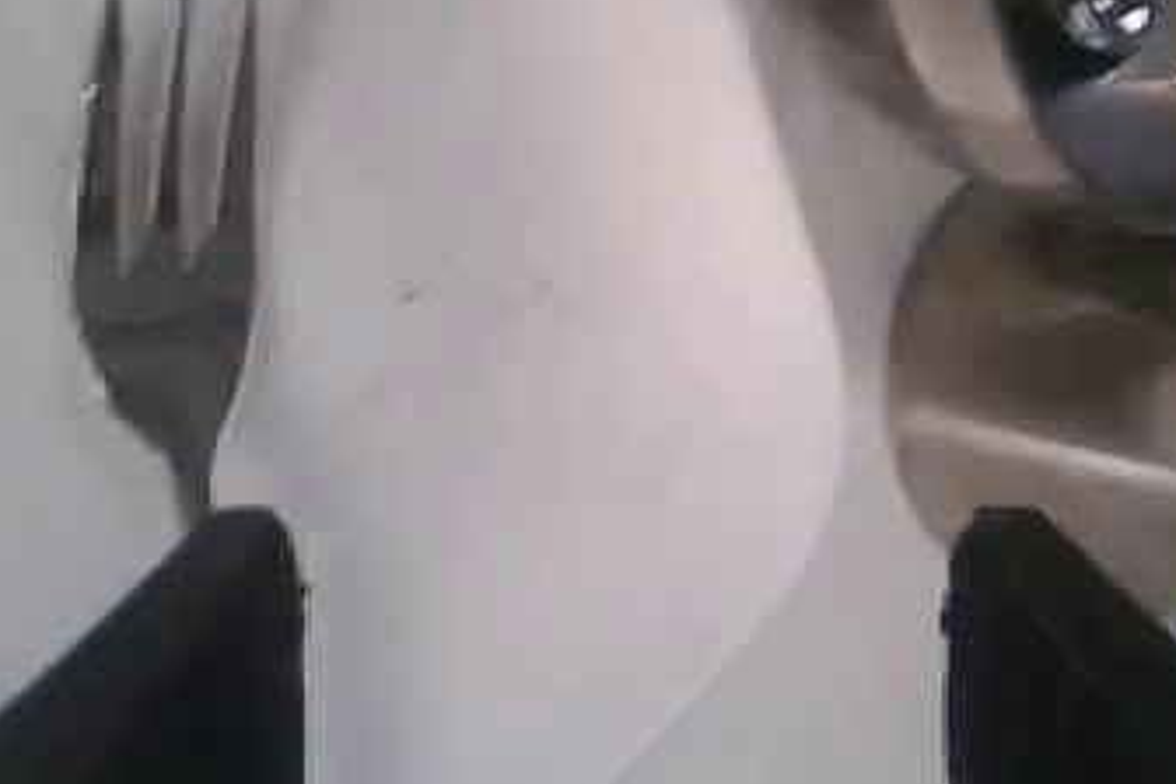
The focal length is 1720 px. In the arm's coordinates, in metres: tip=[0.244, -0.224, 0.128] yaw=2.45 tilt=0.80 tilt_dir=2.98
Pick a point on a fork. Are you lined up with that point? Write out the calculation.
Fork: pixel (173, 257)
Going straight down, the gripper lands at: (44, 467)
Error right in the image ≈ 0.014 m
Error up in the image ≈ 0.024 m
Image right, in the arm's axes = (cos(yaw), sin(yaw)) = (cos(2.45), sin(2.45)) = (-0.770, 0.638)
Image up, in the arm's axes = (-sin(yaw), cos(yaw)) = (-0.638, -0.770)
Move = error right × image right + error up × image up = 0.014 × (-0.770, 0.638) + 0.024 × (-0.638, -0.770) = (-0.026, -0.010) m
Target = tip + move = (0.244, -0.224) + (-0.026, -0.010) = (0.218, -0.234) m
Length of the move = √((-0.026)² + (-0.010)²) = 0.028 m
Lined up (within 0.02 m)? 0.028 ≥ 0.02, so no
